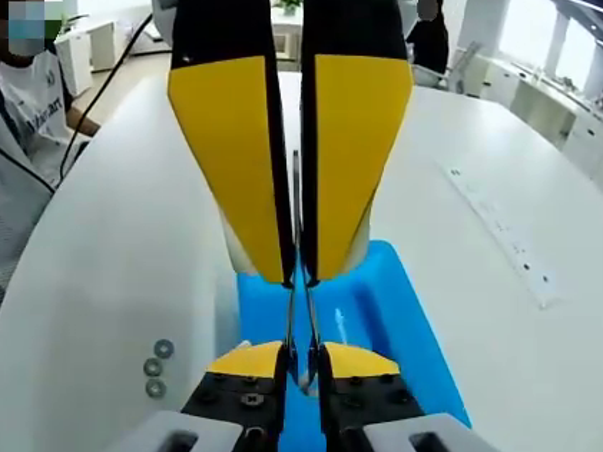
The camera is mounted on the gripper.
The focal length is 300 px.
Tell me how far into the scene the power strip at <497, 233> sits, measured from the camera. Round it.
Approximately 34 cm.
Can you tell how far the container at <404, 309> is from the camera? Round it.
Approximately 21 cm.
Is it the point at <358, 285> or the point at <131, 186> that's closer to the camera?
The point at <358, 285>.
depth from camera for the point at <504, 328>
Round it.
Approximately 24 cm.
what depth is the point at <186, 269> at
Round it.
Approximately 26 cm.
